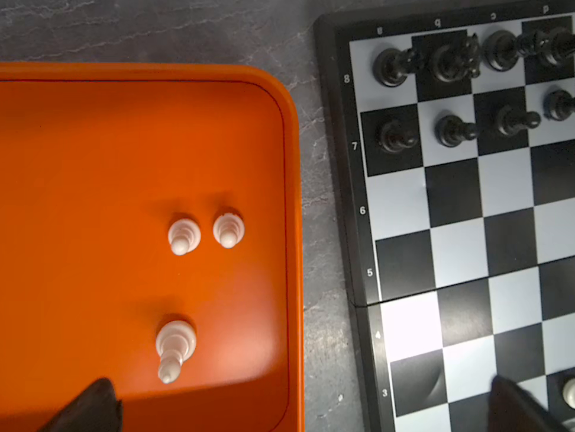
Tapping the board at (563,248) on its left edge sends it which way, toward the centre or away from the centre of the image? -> Away from the centre.
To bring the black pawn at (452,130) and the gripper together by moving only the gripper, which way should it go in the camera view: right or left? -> Right.
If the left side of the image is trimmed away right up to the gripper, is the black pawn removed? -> No.
